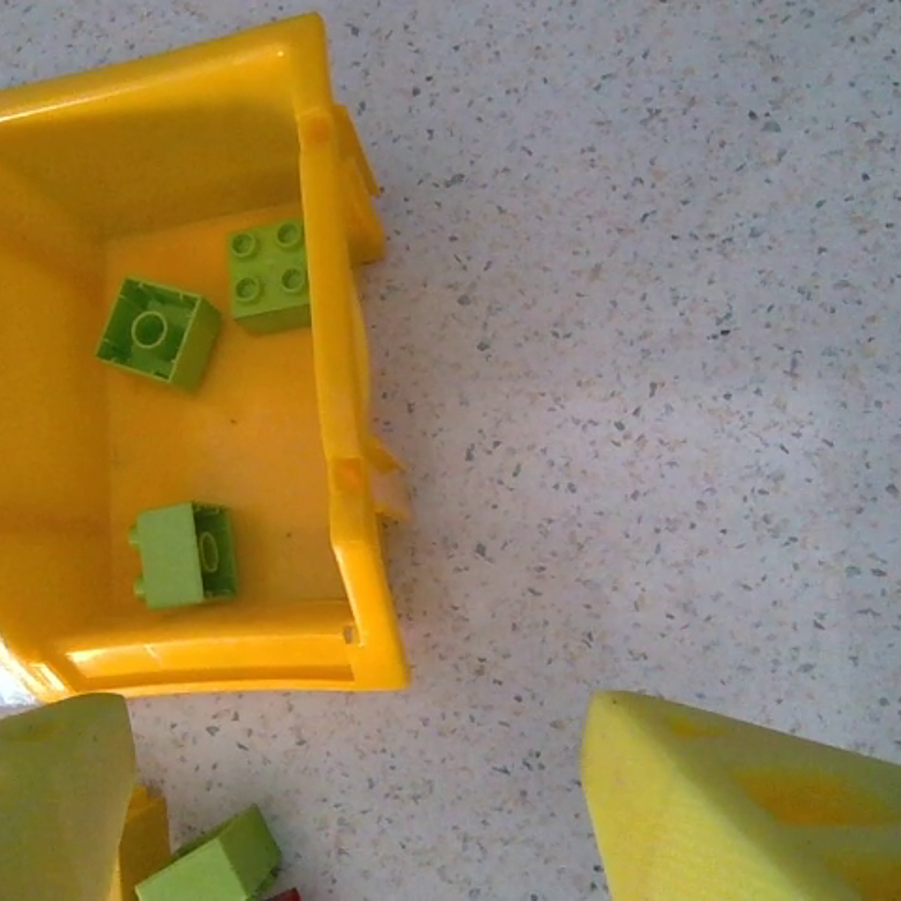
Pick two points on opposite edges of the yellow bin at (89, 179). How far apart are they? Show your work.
Actual span ≈ 18.1 cm
Opposite edges: (149, 58), (170, 691)
Span in pixels = √((170 - 149)² + (691 - 58)²) = 633 px
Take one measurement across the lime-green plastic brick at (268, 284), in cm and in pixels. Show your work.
Actual span ≈ 3.5 cm
Opposite edges: (265, 225), (272, 332)
Span in pixels = √((272 - 265)² + (332 - 225)²) = 107 px
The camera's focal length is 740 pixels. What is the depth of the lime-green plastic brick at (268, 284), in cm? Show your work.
Depth = focal length · actual span / span in pixels = 740 · 3.5 / 107 = 24.2 cm
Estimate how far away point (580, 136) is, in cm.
24.8
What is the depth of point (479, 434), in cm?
24.3
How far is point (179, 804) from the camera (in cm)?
25.1
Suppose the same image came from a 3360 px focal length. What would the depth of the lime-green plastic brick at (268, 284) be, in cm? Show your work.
Depth = focal length · actual span / span in pixels = 3360 · 3.5 / 107 = 109.9 cm
